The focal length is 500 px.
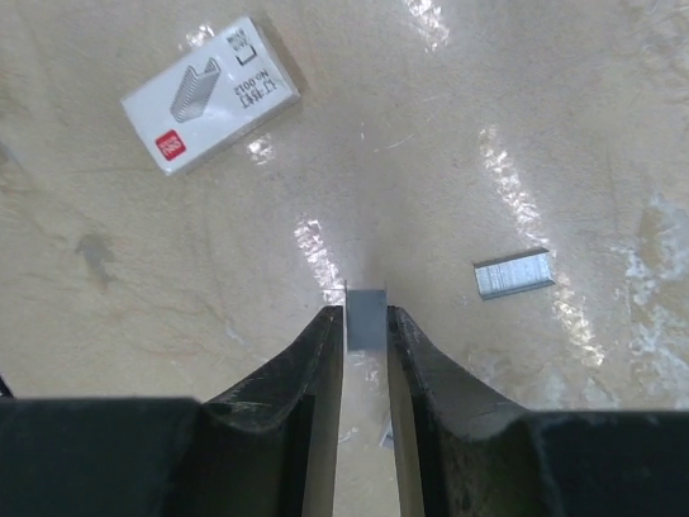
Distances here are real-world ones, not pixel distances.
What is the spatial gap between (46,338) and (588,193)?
22.4cm

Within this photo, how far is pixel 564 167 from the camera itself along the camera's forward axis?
0.17 m

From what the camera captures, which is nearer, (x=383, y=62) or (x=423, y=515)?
(x=423, y=515)

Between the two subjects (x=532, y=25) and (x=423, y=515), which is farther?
(x=532, y=25)

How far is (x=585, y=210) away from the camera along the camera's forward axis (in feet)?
0.57

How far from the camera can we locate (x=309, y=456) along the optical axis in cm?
6.3

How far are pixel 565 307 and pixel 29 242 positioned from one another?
8.40 inches

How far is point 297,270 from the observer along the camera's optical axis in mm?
193

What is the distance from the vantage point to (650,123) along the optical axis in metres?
0.17

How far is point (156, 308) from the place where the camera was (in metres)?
0.20

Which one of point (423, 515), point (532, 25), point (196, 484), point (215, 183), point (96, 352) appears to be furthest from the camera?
point (96, 352)

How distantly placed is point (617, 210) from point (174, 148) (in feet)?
0.52

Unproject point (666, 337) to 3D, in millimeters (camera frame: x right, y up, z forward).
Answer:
(119, -29, 177)

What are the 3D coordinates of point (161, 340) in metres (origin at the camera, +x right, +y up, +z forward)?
(-0.075, -0.033, 0.207)

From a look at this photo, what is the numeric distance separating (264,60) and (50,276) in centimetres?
12.7

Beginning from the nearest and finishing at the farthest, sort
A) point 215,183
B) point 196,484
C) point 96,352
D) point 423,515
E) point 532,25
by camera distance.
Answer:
point 196,484
point 423,515
point 532,25
point 215,183
point 96,352

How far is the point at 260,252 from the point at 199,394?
0.219ft

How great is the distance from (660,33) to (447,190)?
8.7 cm

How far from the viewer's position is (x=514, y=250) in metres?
0.18

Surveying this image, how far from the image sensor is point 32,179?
0.663 feet

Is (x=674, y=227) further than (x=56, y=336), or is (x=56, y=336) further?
(x=56, y=336)

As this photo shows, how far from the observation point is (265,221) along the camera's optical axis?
0.19 metres

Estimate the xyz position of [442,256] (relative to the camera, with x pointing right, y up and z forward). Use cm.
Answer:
(3.7, 0.1, 18.4)
